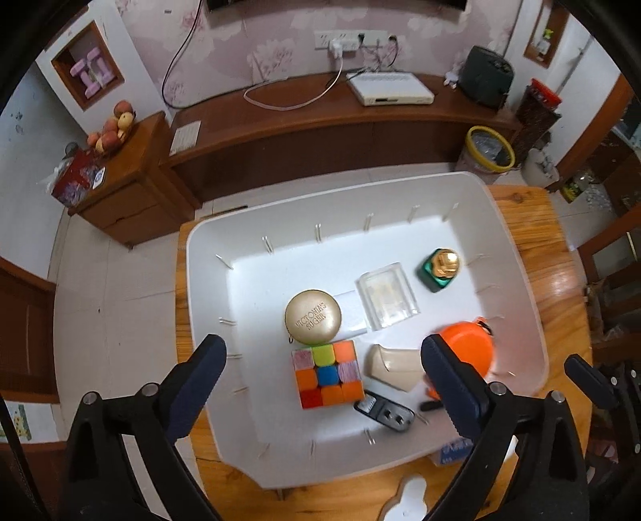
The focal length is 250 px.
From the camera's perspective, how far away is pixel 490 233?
8.75 inches

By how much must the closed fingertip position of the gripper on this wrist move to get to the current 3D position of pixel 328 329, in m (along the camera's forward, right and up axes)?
(0.085, 0.007, -0.020)

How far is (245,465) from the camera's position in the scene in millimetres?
159

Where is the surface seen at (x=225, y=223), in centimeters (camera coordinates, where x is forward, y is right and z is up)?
(21.7, -9.0, 4.2)

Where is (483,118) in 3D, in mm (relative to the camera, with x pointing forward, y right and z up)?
(792, 746, 692)

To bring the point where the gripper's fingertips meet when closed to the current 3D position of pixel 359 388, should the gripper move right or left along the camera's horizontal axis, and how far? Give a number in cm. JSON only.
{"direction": "right", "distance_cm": 3.3}

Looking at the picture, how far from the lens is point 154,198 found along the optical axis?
0.779 m

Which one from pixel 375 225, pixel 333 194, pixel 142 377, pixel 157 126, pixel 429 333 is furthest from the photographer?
pixel 142 377

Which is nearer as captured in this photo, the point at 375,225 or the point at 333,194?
the point at 333,194

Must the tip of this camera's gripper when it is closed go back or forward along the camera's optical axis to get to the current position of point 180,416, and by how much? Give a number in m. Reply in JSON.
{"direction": "back", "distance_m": 0.067}

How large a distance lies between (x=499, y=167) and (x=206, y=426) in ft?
4.001

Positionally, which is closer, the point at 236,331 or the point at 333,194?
the point at 333,194

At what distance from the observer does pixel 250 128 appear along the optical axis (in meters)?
0.766

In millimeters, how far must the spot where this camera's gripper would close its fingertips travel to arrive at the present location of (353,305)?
110

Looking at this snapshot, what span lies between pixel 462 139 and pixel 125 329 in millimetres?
1879

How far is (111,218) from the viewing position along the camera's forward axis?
0.768m

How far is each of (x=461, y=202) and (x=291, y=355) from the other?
26.2 centimetres

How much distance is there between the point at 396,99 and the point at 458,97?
411mm

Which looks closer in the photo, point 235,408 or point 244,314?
point 235,408

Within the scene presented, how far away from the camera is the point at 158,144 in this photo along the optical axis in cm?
72.3

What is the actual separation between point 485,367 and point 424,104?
1.028 metres

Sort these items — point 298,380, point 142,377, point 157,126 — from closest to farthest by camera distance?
point 298,380 → point 157,126 → point 142,377

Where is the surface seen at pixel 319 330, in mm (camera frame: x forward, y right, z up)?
(214, -1, -55)

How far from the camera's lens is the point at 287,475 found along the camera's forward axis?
0.148 metres

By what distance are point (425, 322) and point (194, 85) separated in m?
1.246

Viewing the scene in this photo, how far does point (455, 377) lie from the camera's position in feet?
0.247

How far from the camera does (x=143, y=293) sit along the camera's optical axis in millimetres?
964
